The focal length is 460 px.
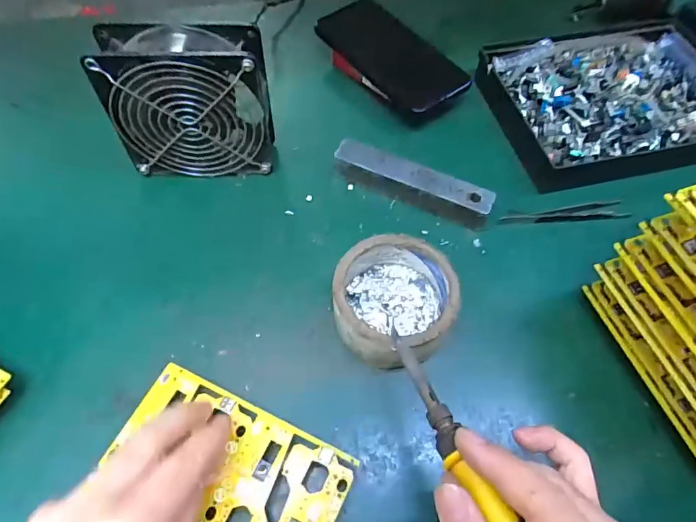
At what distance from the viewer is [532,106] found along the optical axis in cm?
44.9

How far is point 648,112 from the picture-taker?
0.423 metres

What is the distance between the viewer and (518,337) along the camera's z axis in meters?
0.347

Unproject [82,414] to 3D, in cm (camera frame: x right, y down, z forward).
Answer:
(-17.2, 10.0, 29.9)

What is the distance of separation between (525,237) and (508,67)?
0.618 feet

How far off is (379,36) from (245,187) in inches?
7.99

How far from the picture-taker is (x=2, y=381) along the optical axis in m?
0.288

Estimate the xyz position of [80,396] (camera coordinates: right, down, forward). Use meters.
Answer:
(-0.177, 0.090, 0.304)

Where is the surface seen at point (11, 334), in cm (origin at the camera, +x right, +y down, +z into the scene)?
(-23.6, 5.1, 32.3)

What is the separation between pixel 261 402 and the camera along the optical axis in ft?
1.023

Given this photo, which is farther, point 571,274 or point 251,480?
point 571,274

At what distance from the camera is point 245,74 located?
1.066ft

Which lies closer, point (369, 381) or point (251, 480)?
point (251, 480)

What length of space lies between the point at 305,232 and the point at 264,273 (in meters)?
0.050

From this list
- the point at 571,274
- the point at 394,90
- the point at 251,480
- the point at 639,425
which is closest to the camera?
the point at 251,480

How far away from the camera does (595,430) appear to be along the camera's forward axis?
0.318 m

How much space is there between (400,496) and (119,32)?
1.221 feet

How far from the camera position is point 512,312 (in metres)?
0.359

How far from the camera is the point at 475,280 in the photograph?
1.221 ft

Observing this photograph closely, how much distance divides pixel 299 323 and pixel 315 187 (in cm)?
13.0

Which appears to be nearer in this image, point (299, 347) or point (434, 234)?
point (299, 347)

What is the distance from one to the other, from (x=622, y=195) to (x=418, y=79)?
0.718 ft

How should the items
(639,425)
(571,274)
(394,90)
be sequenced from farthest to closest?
(394,90) > (571,274) > (639,425)
